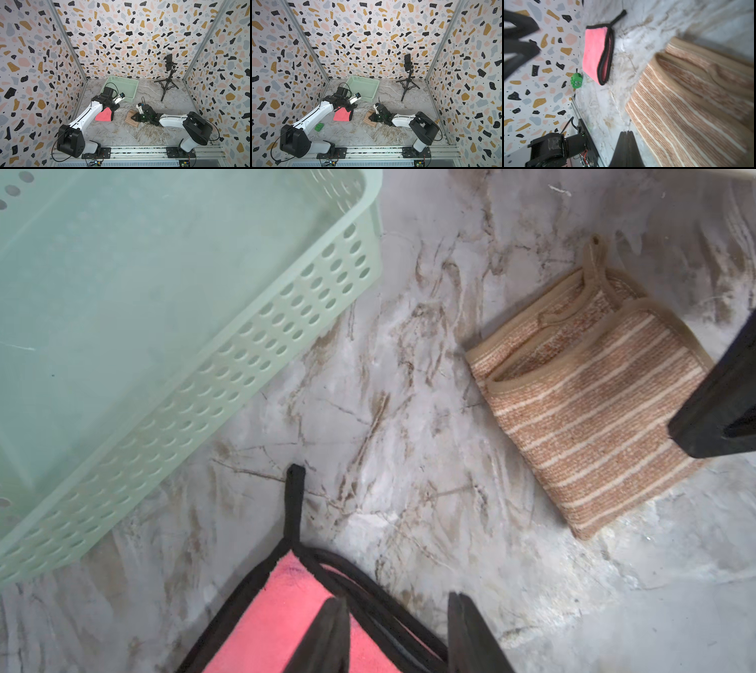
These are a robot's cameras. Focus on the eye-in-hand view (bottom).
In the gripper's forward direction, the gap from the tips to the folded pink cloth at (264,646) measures 6.5 cm.
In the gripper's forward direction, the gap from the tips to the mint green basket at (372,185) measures 13.0 cm.
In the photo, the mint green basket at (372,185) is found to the left of the gripper.
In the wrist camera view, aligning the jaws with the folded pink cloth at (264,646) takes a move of 8.6 cm to the left and 12.8 cm down.
